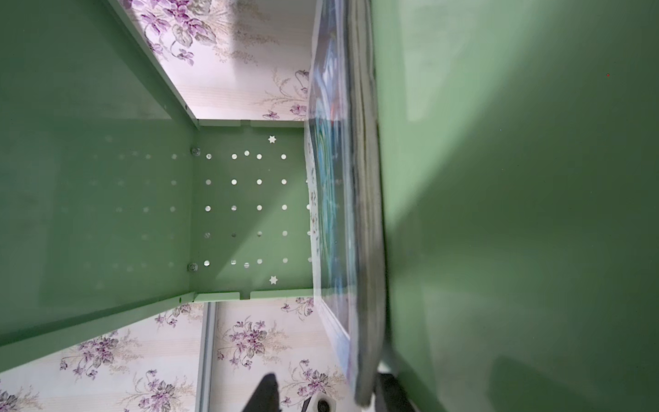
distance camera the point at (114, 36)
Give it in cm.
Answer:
20.9 centimeters or so.
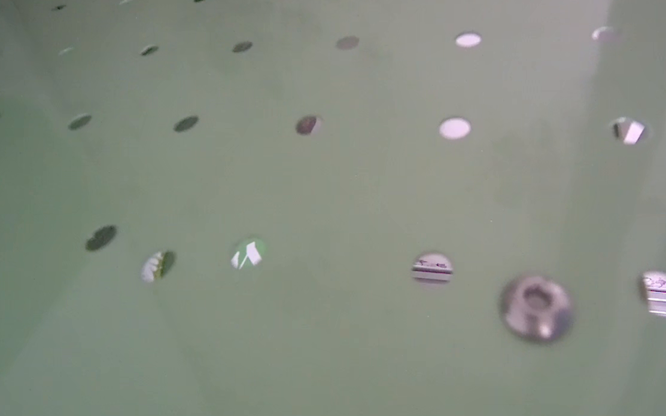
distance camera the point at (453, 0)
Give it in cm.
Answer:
10.7 centimeters or so.
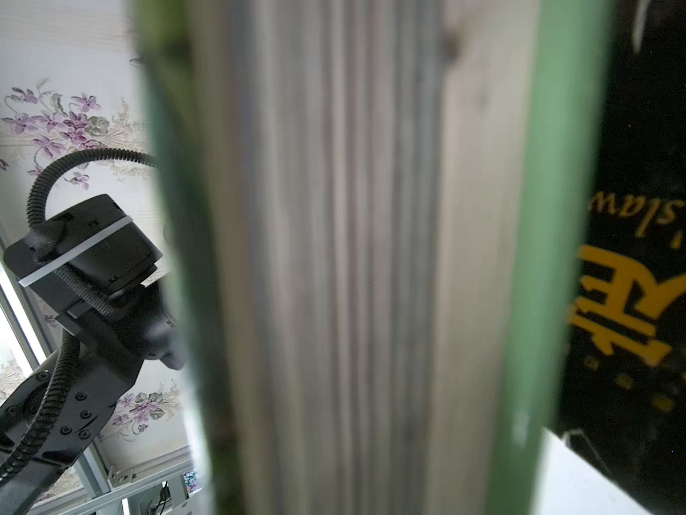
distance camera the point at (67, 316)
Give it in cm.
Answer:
19.5 centimeters or so.
